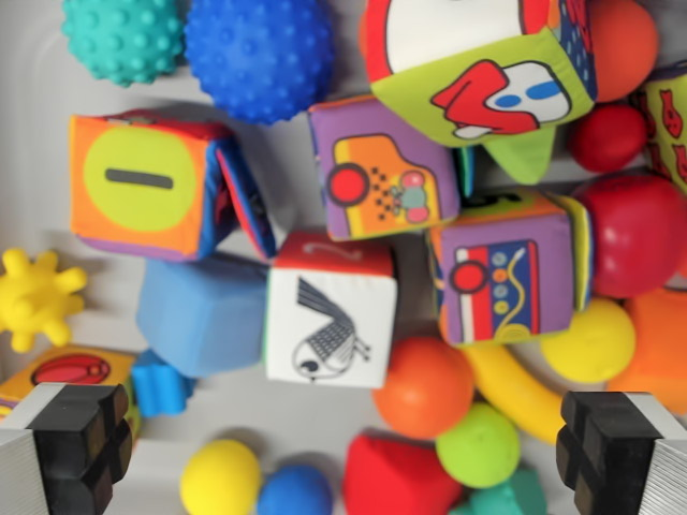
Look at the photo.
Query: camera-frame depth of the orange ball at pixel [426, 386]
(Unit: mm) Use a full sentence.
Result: The orange ball at pixel [426, 386] appears at a camera distance of 371 millimeters.
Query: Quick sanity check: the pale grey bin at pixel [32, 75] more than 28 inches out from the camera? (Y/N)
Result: N
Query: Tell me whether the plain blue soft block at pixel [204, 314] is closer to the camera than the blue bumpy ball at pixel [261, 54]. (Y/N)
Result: N
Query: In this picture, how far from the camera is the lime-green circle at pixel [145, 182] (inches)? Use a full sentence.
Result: The camera is separated from the lime-green circle at pixel [145, 182] by 12.6 inches.
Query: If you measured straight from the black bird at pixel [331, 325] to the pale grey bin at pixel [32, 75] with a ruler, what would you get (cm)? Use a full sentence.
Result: The distance from the black bird at pixel [331, 325] to the pale grey bin at pixel [32, 75] is 26.8 centimeters.
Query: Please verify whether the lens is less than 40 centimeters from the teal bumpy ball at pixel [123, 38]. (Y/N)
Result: Y
